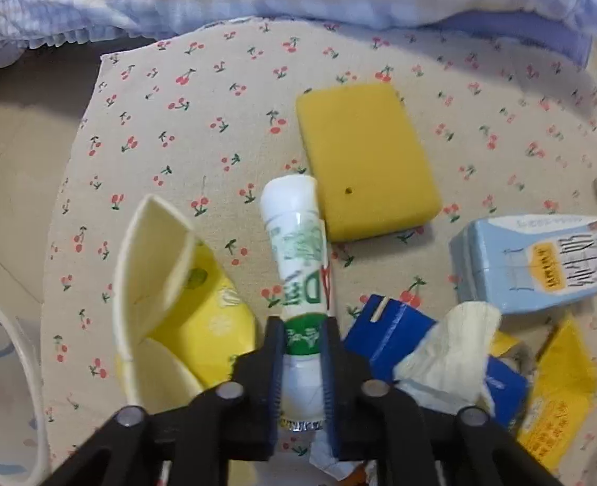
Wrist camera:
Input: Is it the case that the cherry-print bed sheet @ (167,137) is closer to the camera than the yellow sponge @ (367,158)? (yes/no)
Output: no
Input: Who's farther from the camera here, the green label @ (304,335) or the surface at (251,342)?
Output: That's the surface at (251,342).
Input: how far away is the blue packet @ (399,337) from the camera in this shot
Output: The camera is 14.2 cm from the blue packet @ (399,337).
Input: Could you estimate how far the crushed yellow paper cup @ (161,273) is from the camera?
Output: The camera is 12.3 cm from the crushed yellow paper cup @ (161,273).
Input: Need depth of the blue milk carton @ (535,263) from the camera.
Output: Roughly 13.6 cm from the viewpoint.
